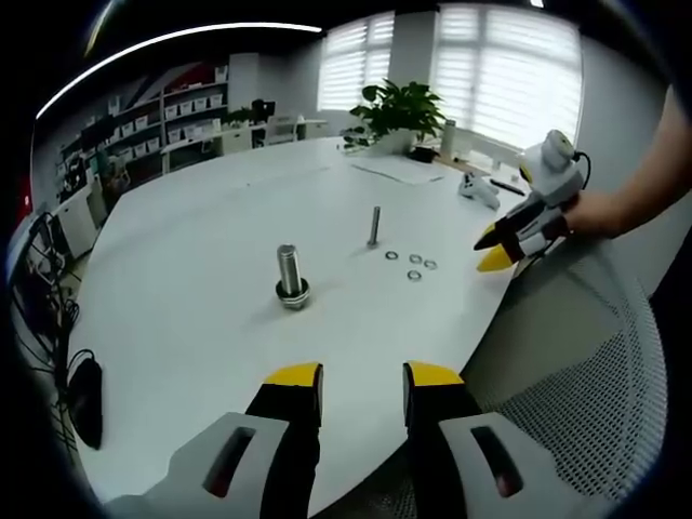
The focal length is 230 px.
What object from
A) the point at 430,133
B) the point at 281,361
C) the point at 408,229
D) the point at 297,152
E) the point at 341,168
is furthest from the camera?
the point at 430,133

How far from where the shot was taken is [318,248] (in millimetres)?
325

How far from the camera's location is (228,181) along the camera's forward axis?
56.5 cm

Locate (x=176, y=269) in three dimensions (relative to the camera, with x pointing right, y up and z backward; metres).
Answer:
(-0.270, -0.010, -0.258)

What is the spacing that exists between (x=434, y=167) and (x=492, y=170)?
1.722 feet

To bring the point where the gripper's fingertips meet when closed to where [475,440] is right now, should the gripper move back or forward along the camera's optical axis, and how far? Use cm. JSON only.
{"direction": "back", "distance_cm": 7.8}

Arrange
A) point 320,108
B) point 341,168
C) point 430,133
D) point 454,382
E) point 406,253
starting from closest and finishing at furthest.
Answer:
point 454,382 → point 406,253 → point 341,168 → point 430,133 → point 320,108

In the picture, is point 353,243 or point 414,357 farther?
point 353,243

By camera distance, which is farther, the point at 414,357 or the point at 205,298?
the point at 205,298

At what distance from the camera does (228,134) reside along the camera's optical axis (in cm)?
228.6

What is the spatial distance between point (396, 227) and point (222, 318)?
30.3 centimetres

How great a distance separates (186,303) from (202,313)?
0.03 m

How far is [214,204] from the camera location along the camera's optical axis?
43.0 centimetres

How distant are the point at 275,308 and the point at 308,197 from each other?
307mm

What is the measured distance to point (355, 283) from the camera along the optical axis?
27.3cm

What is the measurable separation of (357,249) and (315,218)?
114 millimetres

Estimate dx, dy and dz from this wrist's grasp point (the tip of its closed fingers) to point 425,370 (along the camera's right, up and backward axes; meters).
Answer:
(0.033, 0.001, 0.030)

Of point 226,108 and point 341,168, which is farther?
point 226,108

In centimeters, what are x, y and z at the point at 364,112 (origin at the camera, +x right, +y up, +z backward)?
(2.2, 63.3, -81.7)

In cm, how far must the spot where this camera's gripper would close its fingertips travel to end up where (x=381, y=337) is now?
9.7

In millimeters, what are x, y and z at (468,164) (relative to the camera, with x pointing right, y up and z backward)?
(568, 512, -1018)

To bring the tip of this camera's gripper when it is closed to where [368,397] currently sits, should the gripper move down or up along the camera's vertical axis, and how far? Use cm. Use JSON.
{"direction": "down", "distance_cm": 6.0}

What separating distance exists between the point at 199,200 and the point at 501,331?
2.153 feet

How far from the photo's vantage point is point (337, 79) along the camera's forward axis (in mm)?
3077

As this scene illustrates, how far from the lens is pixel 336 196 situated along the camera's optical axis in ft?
1.59

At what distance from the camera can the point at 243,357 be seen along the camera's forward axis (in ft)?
0.59

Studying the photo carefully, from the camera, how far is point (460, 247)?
0.36 meters
